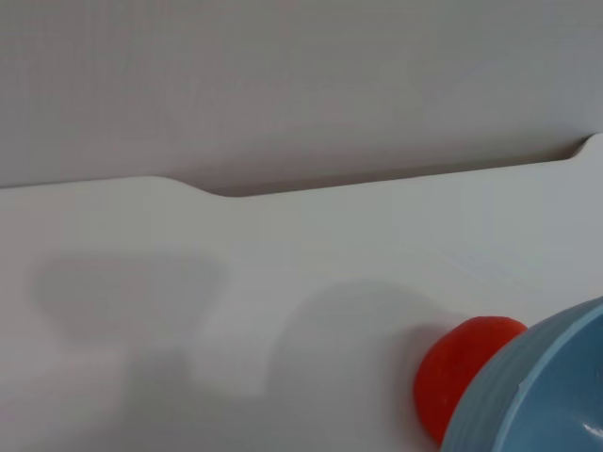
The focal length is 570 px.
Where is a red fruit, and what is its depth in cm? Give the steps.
Pixel: (457, 357)
Opposite edges: (419, 418), (494, 316)
Span in pixels = √((494 − 419)² + (418 − 316)²) = 127 px
Actual span ≈ 7.4 cm
Depth = focal length × actual span ÷ span in pixels = 570 × 7.4 ÷ 127 = 33.2 cm
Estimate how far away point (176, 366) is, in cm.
31.7
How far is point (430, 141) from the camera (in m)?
0.45
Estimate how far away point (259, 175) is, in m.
0.42
